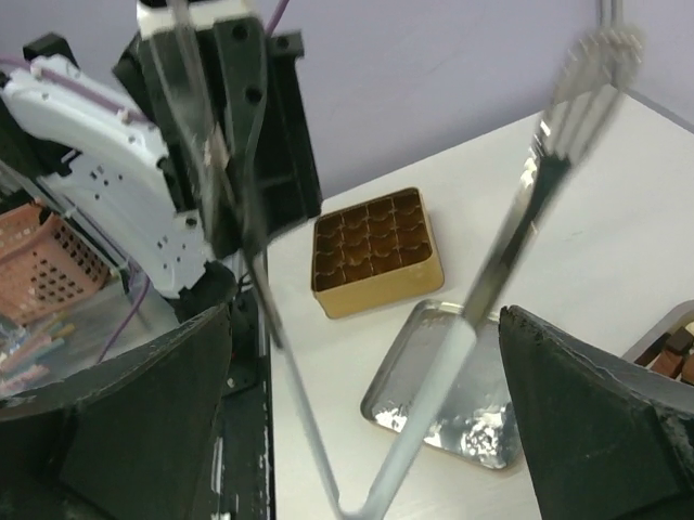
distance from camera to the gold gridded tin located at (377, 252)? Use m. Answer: Depth: 0.674 m.
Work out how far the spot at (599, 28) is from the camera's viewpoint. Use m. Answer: It's 0.812 m away.
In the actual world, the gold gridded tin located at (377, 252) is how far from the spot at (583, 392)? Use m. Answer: About 0.587 m apart.
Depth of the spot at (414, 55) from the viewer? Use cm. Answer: Looks like 80.1 cm.
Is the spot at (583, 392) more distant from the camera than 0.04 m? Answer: Yes.
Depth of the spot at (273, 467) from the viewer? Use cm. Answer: Roughly 54.9 cm.
